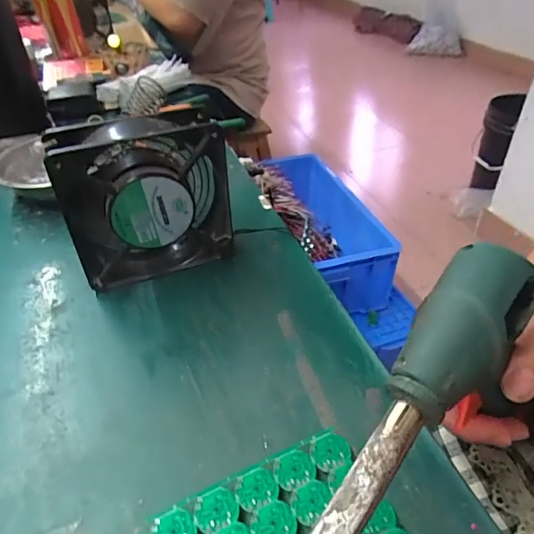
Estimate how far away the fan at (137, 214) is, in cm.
34.4
